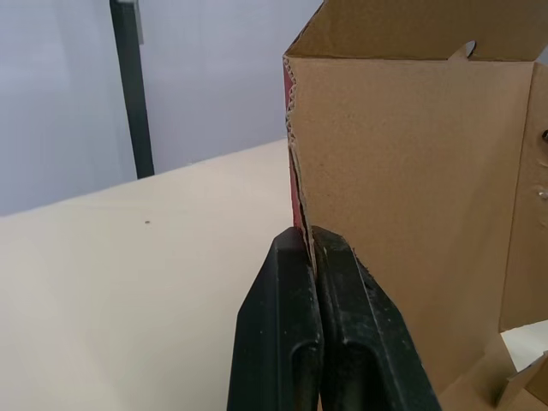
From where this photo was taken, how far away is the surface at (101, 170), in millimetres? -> 615 millimetres
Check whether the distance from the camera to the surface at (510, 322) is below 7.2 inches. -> no
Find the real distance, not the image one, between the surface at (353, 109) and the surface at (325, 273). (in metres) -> 0.070 metres
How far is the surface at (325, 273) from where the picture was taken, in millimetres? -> 69 millimetres
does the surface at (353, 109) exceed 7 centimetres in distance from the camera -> yes
